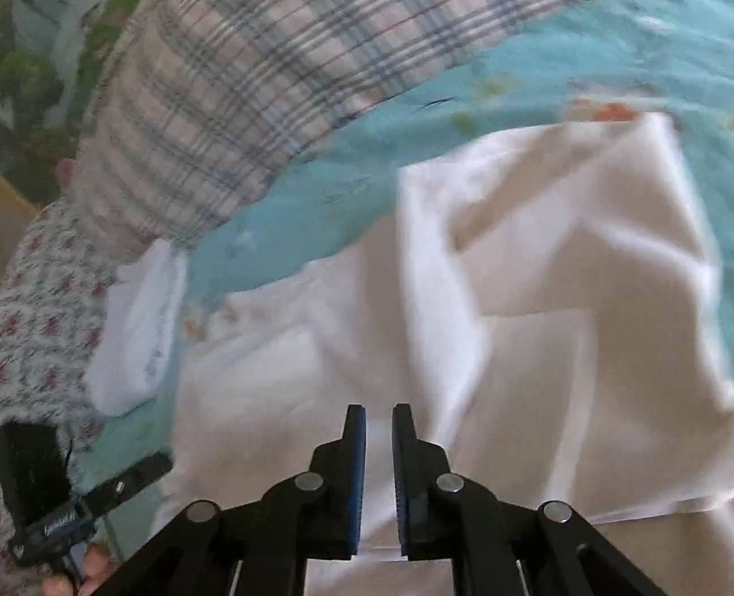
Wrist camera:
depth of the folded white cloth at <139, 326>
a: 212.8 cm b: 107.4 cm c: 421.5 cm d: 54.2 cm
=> d
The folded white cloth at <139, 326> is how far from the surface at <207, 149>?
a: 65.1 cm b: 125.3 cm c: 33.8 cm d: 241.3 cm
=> c
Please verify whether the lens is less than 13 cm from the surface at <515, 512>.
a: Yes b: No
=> a
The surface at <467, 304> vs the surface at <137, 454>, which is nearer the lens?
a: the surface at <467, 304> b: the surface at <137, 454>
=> a
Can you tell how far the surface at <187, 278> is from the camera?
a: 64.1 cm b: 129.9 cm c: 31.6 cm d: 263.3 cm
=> a
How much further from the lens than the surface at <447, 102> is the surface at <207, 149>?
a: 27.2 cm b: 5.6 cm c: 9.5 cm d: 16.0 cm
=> d
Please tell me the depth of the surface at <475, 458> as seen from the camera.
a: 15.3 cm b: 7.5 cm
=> a
